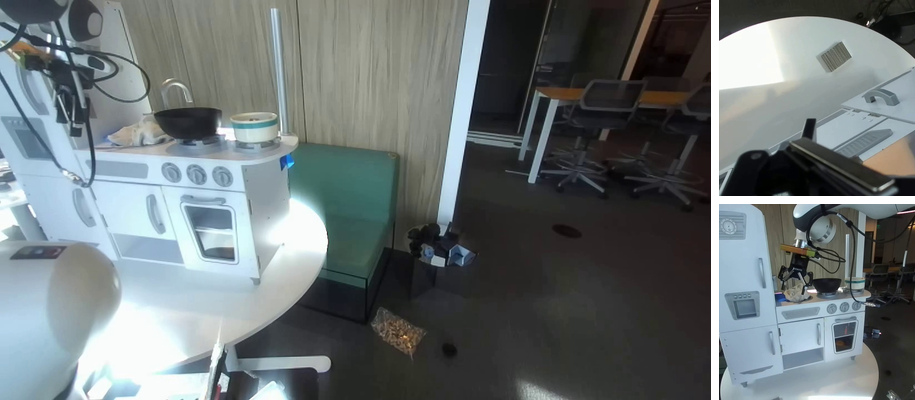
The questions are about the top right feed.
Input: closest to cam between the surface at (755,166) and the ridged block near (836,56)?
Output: The surface at (755,166).
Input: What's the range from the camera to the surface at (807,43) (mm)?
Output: 667 millimetres.
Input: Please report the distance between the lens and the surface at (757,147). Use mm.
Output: 651 millimetres.
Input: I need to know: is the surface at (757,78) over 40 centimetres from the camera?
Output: Yes.
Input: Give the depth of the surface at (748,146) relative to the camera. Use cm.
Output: 64.8 centimetres.
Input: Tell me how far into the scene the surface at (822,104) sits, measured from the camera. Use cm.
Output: 67.7 centimetres.
